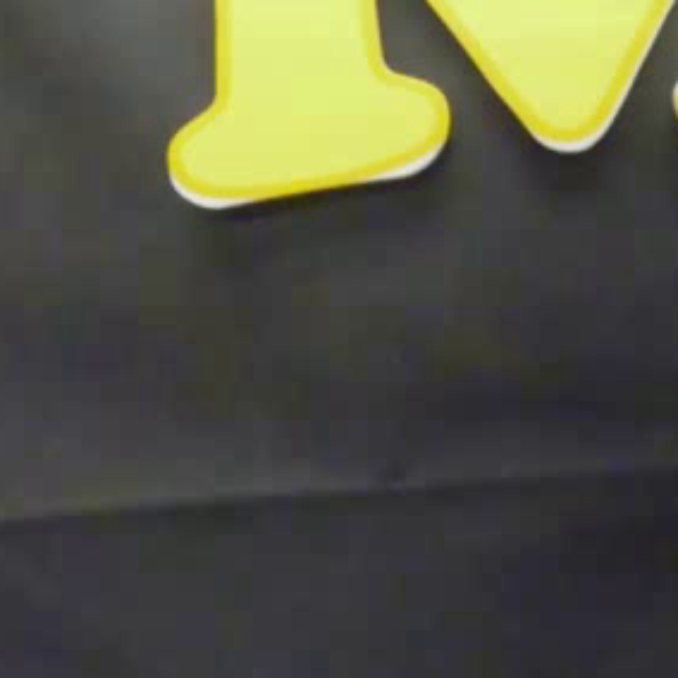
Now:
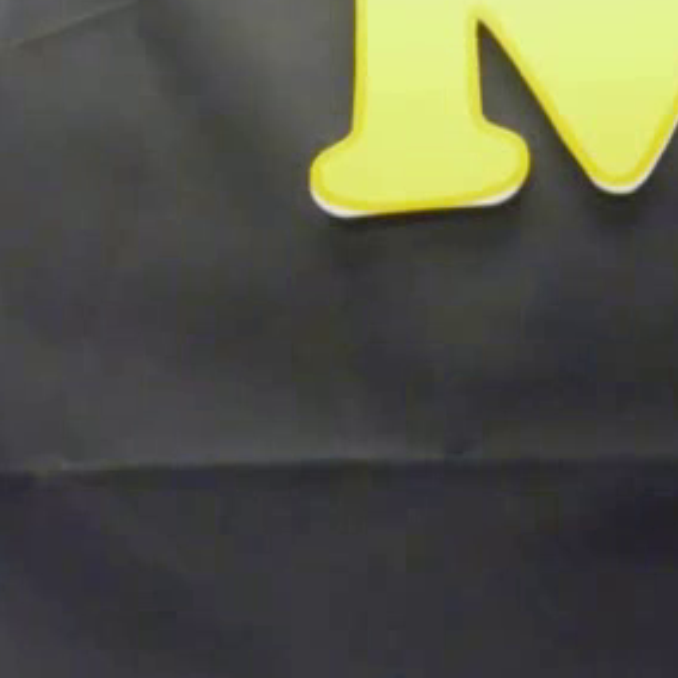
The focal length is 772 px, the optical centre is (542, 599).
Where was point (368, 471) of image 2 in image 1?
[291, 501]
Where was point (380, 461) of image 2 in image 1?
[304, 489]
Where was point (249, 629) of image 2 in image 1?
[187, 674]
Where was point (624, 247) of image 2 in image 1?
[578, 220]
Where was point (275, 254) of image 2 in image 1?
[148, 259]
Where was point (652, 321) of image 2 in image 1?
[619, 303]
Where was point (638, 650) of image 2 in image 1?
[621, 671]
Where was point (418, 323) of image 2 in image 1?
[329, 324]
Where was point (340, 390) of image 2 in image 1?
[245, 410]
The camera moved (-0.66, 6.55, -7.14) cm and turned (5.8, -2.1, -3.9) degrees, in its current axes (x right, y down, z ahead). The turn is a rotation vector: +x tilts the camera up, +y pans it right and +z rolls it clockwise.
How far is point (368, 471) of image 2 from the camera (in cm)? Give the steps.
In image 1: (291, 501)
Lens distortion: too large to triangulate
Estimated depth ≈ 47.8 cm
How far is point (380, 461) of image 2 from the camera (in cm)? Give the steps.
In image 1: (304, 489)
Lens distortion: too large to triangulate
Estimated depth ≈ 47.4 cm
